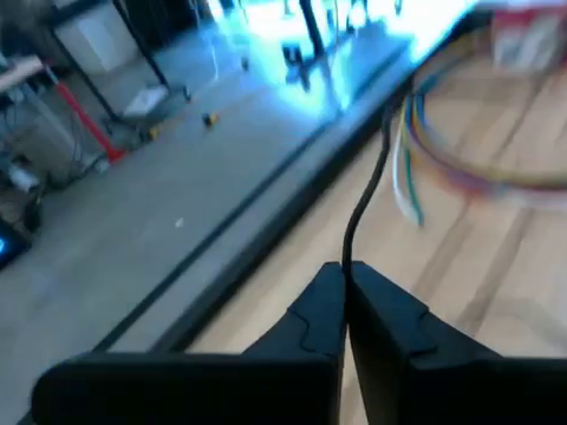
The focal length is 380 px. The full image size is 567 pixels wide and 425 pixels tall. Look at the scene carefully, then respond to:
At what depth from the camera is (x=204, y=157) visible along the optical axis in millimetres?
2449

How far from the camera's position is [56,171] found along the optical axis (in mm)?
3063

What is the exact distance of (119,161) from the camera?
2871 mm

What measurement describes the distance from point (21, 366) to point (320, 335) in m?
2.014

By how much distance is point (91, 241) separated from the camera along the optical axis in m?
2.186

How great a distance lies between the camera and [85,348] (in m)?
1.577

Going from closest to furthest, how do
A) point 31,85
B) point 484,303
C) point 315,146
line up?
point 484,303
point 315,146
point 31,85

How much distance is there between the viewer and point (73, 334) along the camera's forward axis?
1664mm

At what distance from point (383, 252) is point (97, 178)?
111.78 inches

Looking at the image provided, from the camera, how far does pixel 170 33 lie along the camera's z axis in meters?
4.309

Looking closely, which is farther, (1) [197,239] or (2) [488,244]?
(1) [197,239]

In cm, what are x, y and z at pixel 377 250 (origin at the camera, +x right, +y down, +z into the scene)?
(8.6, 3.5, 34.4)

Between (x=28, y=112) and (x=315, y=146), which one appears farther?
(x=28, y=112)

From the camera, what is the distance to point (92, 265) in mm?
2015

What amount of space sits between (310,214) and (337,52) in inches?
111.61

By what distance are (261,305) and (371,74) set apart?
2429 millimetres

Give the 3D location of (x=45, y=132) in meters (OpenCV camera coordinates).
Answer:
(-1.836, -0.617, 3.016)

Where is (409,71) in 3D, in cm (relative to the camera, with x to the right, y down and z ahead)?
(17.6, -19.7, 52.5)

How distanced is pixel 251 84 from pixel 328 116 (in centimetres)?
105.6

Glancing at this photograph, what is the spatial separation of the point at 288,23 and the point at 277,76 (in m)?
1.147

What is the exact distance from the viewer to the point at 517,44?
0.442 m

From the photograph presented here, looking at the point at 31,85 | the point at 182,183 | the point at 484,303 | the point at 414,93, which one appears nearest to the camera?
the point at 484,303
